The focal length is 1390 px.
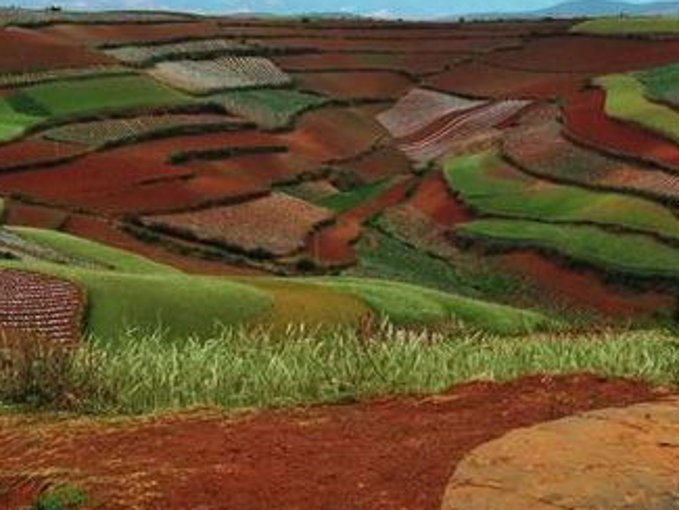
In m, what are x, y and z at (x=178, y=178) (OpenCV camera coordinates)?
(-5.28, -2.51, 45.78)

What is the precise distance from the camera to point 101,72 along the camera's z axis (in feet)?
196

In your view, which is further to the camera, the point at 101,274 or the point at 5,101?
the point at 5,101

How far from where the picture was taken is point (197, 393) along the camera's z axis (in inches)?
508

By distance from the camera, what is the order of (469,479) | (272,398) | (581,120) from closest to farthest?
(469,479) → (272,398) → (581,120)

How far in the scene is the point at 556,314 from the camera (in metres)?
33.0

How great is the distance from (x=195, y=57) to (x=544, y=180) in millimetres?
29089

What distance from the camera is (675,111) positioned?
1920 inches

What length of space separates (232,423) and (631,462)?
382 centimetres

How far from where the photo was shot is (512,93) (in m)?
65.7

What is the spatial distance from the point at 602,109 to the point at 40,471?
44.4 m

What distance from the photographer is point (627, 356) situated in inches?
544

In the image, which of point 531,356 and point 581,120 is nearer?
point 531,356

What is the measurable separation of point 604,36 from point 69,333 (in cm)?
5614

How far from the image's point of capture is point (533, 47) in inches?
2989

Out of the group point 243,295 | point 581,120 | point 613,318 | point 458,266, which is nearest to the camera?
point 243,295

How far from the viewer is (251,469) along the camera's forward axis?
31.1 ft

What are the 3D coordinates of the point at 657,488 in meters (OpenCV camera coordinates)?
(1.81, 1.33, 7.93)

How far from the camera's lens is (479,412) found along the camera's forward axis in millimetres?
11325

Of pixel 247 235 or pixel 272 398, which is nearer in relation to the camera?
pixel 272 398

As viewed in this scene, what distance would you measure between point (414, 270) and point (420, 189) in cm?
1085

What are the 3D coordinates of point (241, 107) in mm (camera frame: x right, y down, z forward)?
(-4304, -6462, 60804)

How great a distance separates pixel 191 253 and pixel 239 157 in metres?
13.4
